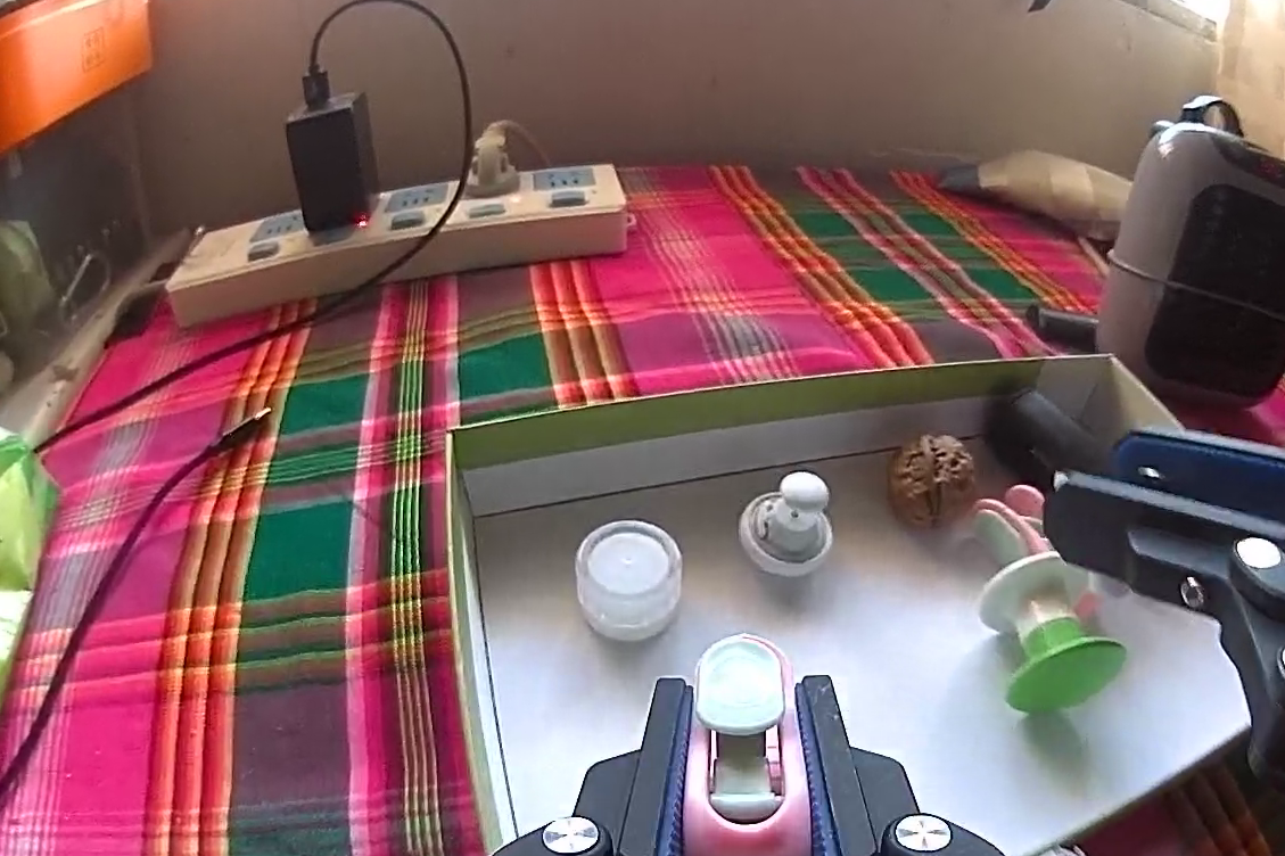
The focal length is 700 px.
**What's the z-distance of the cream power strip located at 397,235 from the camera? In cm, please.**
29.0 cm.

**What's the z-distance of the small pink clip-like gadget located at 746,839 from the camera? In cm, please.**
8.6 cm.

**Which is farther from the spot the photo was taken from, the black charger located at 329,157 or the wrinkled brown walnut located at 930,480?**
The black charger.

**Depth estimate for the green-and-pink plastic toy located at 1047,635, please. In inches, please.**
6.4 in.

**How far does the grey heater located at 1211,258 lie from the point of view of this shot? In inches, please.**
9.2 in.

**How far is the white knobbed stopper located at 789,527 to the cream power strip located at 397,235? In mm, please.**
249 mm.

